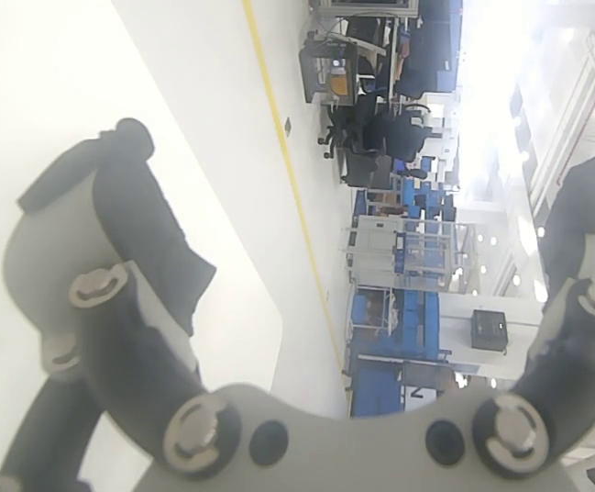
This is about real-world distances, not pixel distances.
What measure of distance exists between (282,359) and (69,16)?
11.535 ft

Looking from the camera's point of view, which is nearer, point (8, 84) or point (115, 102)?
point (8, 84)

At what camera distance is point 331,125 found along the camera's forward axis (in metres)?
4.172

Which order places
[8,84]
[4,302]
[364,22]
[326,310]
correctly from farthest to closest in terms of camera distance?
[326,310] > [364,22] > [4,302] > [8,84]

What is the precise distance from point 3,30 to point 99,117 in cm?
10.3

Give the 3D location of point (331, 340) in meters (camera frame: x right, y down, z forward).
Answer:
(0.526, 1.135, 5.795)

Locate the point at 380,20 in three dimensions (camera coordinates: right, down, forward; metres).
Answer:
(0.707, -1.916, 3.076)

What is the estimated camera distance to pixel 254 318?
32.71 inches

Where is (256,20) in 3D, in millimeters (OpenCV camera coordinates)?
(-232, -1284, 2162)

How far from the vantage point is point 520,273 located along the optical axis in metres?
6.751

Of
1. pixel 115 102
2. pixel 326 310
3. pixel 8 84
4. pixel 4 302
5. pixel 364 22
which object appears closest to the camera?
pixel 8 84

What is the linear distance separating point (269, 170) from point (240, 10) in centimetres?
103.7

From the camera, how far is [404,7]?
9.401ft

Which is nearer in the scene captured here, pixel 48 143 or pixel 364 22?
pixel 48 143

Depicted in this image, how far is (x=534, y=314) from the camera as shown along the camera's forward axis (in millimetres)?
6493

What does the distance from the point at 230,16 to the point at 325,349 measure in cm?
424.5

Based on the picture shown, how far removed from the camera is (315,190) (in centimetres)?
403.0

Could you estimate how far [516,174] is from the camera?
6.657 meters

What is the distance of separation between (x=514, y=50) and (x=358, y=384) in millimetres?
6014

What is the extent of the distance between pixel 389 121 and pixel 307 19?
1.440m

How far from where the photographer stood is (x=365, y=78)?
3509 mm

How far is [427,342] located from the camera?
22.374ft
